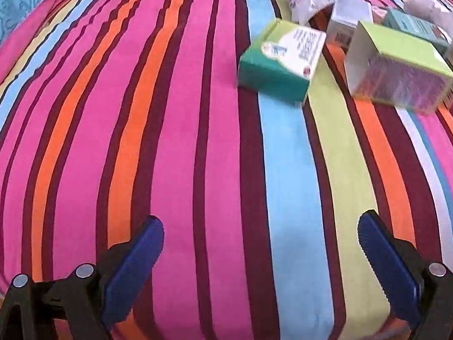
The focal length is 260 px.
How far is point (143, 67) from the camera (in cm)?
19.8
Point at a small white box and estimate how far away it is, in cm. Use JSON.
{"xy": [348, 20], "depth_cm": 22.2}
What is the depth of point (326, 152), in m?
0.16
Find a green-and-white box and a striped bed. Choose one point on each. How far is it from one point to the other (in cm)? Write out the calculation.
Green-and-white box: at (281, 61), depth ≈ 17.1 cm
Striped bed: at (176, 128), depth ≈ 16.5 cm
Offset in the image plane ≈ 8.4 cm
Depth offset = 17.1 − 16.5 = 0.6 cm
Total distance = √(offset in the image plane² + depth offset²) = √(8.4² + 0.6²) = 8.4 cm
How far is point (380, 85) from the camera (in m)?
0.18
